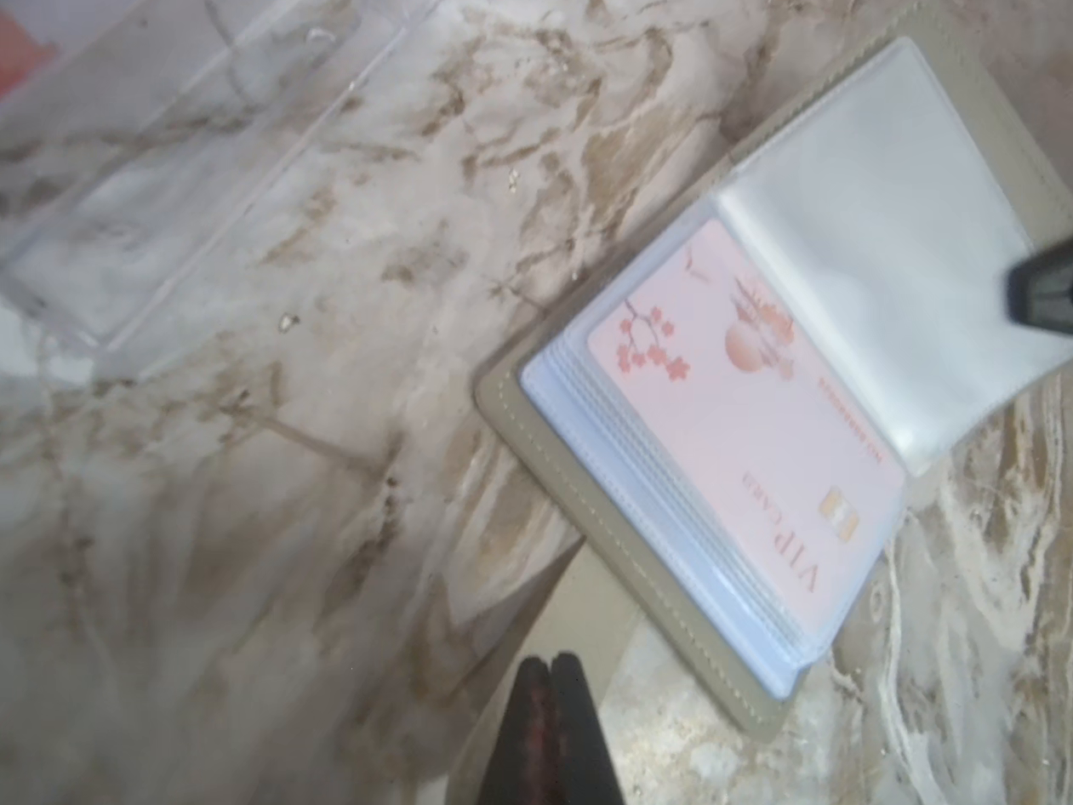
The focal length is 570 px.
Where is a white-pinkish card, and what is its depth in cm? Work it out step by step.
Pixel: (737, 396)
Opposite edges: (648, 277), (865, 566)
Span in the image = √((865 - 648)² + (566 - 277)²) = 361 px
Actual span ≈ 9.0 cm
Distance from the camera = focal length · actual span / span in the image = 570 · 9.0 / 361 = 14.2 cm
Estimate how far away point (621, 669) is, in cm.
12.7
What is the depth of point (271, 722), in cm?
10.2
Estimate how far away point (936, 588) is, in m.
0.170
